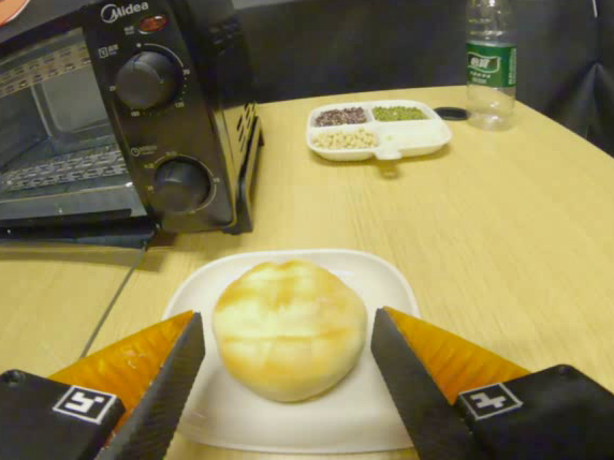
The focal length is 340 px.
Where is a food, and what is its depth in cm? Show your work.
Position in the image: (355, 137)
Endpoints: (312, 138), (376, 138)
Size in the image = 376 - 312 = 64 px
Actual size ≈ 7.4 cm
Depth = focal length · actual size / size in the image = 340 · 7.4 / 64 = 39.3 cm
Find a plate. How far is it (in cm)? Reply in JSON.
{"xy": [346, 421], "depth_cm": 12.4}
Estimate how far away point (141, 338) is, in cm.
11.5
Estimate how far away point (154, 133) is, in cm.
20.8
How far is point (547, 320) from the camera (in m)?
0.14
